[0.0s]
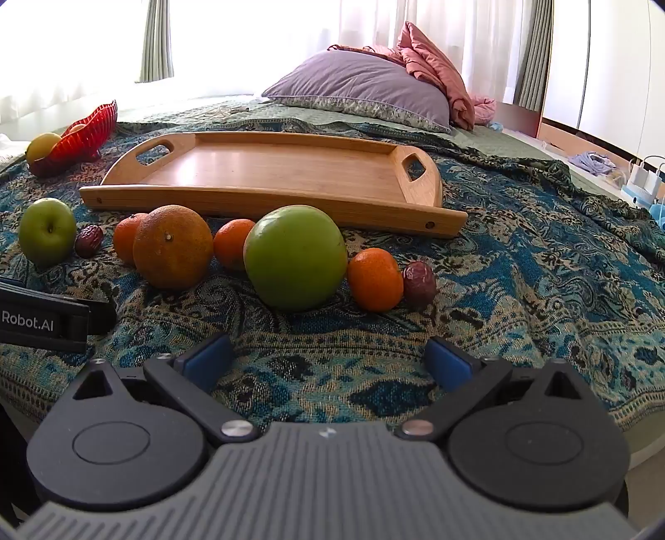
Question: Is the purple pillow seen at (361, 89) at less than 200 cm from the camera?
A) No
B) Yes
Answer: B)

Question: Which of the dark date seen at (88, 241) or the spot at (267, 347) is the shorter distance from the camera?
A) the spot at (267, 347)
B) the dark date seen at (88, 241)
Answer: A)

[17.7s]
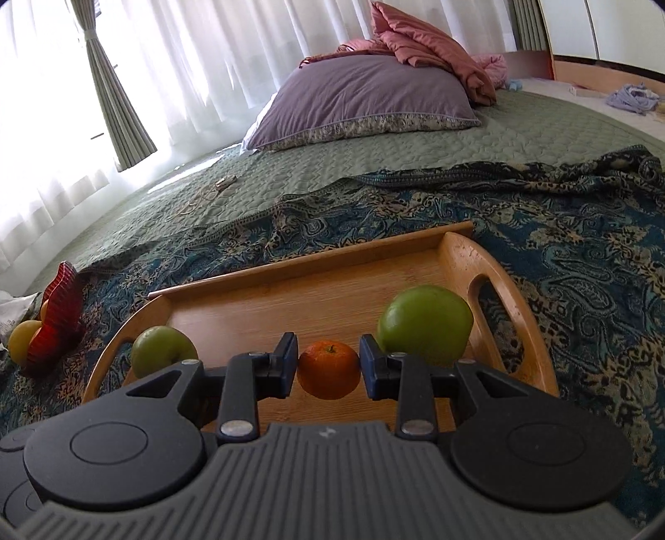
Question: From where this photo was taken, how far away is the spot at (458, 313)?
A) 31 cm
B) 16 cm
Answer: B)

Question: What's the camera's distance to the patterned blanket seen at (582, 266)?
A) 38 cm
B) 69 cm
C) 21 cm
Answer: C)

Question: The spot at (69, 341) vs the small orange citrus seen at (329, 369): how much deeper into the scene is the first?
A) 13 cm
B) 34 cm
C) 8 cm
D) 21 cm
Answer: D)

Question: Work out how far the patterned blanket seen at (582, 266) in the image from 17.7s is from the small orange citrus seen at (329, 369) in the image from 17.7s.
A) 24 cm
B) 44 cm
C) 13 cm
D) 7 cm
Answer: A)

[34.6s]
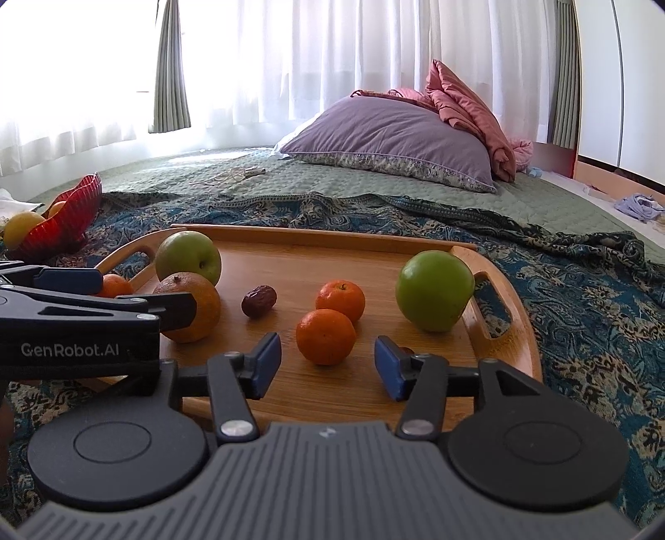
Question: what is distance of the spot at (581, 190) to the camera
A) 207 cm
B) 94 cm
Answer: B)

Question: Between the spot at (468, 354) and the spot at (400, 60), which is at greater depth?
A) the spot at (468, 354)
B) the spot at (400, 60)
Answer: B)

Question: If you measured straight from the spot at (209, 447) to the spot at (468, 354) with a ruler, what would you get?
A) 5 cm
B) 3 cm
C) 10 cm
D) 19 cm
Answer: D)

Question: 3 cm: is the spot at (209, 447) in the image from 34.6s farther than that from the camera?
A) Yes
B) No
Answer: A)

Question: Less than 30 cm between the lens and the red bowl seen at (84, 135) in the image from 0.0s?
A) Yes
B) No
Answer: B)

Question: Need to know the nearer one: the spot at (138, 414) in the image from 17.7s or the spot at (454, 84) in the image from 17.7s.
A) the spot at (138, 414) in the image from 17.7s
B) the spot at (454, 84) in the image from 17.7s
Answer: A)

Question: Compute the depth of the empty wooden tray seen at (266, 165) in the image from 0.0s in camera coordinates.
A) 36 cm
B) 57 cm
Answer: A)

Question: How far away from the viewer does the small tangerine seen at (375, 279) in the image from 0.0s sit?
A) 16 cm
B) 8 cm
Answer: A)

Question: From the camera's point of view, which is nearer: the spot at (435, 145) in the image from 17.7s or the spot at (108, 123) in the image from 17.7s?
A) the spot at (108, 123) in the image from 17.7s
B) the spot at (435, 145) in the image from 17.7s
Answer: B)

